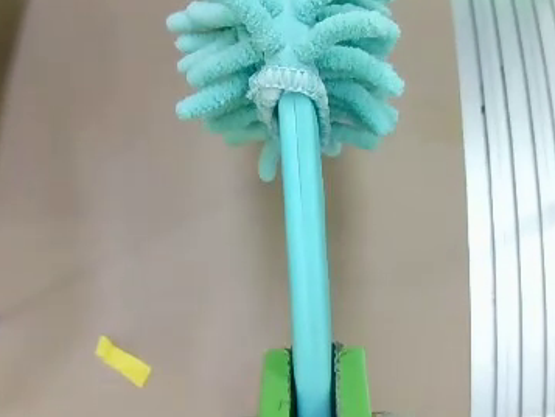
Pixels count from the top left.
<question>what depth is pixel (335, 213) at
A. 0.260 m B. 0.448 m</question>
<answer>B</answer>
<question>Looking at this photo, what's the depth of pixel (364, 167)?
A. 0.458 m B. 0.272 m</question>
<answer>A</answer>
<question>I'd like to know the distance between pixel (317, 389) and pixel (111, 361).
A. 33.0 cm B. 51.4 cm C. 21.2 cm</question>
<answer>A</answer>
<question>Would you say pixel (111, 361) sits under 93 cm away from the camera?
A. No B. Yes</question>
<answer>B</answer>
